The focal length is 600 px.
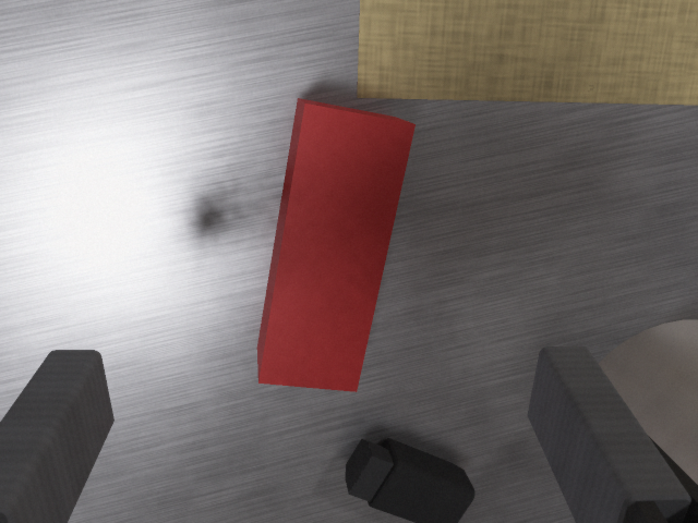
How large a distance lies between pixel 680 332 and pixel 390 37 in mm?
149

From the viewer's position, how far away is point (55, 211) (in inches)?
7.06

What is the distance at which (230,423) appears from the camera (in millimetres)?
211

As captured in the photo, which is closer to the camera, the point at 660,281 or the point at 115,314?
the point at 115,314

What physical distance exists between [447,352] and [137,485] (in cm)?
12.1

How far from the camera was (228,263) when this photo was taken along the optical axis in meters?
0.193

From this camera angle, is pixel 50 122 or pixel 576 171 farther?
pixel 576 171

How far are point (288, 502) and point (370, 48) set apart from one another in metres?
0.165

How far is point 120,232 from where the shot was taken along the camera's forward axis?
7.26 inches

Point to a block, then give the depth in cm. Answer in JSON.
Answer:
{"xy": [331, 244], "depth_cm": 17.1}

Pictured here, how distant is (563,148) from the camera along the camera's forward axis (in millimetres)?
199

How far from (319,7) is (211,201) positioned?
0.066 m

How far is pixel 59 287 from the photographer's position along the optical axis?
187 mm

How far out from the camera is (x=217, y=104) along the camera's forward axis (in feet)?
0.581

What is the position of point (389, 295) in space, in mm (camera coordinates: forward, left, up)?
(206, -14, -12)

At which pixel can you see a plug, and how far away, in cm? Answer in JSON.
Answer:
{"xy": [408, 483], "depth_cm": 21.0}

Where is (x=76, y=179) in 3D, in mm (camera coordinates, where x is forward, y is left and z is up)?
(177, 81, 24)

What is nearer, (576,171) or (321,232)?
(321,232)

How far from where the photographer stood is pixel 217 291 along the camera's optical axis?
195 mm
